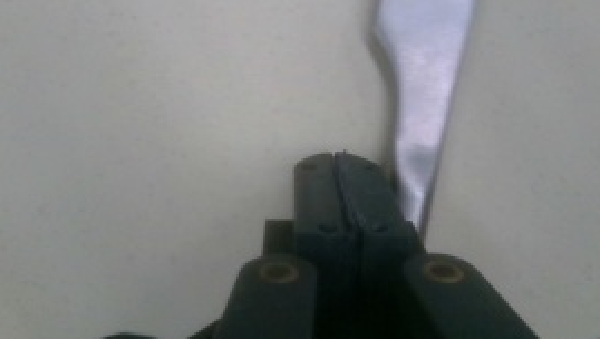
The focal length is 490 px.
estimated 3D distance, the surface at (x=409, y=224) to the surface at (x=74, y=18) = 9.4 cm
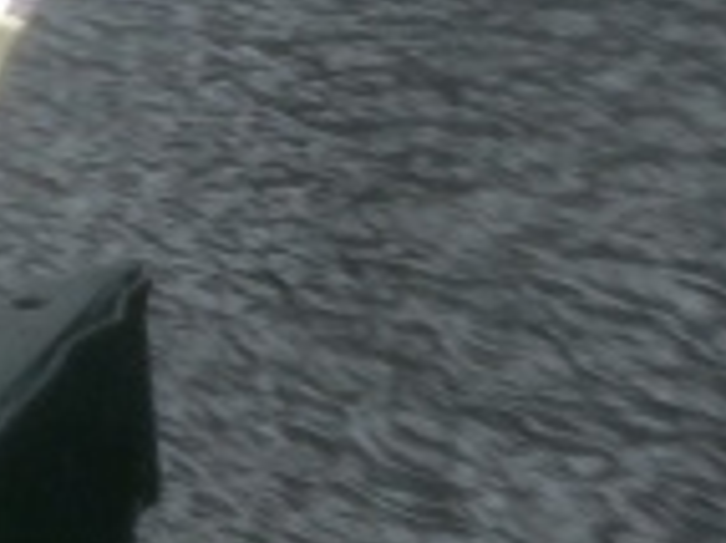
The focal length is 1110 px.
estimated 3D distance, the surface at (x=144, y=489) to the surface at (x=484, y=403) = 7.3 cm
